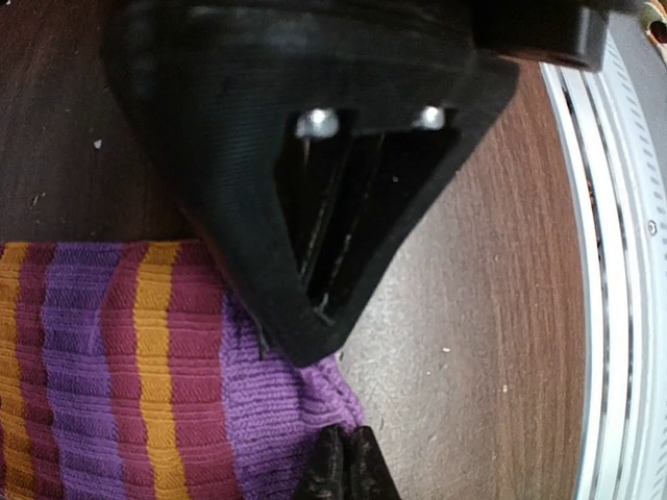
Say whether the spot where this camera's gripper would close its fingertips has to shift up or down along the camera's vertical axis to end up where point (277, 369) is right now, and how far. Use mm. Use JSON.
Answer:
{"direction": "up", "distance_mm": 24}

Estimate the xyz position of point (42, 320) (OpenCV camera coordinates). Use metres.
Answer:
(-0.084, 0.017, 0.073)

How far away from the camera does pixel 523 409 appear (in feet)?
0.40

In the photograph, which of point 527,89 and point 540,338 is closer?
point 540,338

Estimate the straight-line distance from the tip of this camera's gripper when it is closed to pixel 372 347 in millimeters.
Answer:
30

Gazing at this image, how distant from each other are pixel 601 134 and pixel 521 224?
4.37 inches

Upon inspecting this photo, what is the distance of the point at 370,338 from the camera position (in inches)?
4.20

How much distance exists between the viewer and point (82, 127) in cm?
8.8

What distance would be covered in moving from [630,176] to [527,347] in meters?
0.15

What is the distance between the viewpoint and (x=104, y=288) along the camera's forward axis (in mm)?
80

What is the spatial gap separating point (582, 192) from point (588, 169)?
0.062ft

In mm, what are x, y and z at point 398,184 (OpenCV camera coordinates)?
(11, -14, 65)

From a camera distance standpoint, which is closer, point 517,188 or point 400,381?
point 400,381

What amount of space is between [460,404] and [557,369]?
5.5cm

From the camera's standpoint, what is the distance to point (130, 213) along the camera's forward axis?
9.0 cm

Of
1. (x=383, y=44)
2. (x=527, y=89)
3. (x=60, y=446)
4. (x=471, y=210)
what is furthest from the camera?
(x=527, y=89)

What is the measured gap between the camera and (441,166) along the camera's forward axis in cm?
6.1

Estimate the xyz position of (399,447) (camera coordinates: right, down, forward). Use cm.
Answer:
(1.9, 6.2, 10.4)

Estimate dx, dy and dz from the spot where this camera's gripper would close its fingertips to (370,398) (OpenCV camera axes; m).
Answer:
(0.008, -0.010, 0.010)

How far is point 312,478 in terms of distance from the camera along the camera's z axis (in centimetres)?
6.5

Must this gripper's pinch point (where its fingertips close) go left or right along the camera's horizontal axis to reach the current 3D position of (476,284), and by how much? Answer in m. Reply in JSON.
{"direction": "right", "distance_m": 0.048}

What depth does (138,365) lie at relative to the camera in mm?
79

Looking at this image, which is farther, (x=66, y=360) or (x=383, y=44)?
(x=66, y=360)

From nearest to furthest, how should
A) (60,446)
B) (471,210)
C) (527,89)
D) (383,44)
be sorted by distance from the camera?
1. (383,44)
2. (60,446)
3. (471,210)
4. (527,89)

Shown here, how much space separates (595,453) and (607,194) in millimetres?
142

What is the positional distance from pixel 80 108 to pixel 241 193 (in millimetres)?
99

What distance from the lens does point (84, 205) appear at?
0.281 feet
